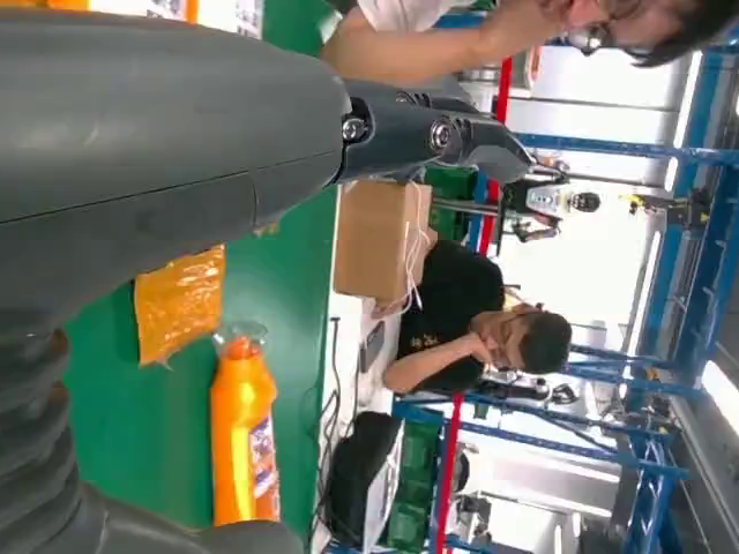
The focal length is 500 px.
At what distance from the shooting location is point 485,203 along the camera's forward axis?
6.749ft

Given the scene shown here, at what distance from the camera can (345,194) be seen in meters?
0.818

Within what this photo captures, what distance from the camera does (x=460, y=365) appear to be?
129.5 centimetres

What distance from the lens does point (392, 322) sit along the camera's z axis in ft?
4.145

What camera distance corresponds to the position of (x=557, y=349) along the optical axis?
116.1cm

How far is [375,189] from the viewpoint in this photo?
2.661 ft

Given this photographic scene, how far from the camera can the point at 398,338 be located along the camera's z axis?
1.331 m

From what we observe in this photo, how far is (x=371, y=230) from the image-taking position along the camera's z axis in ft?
2.697
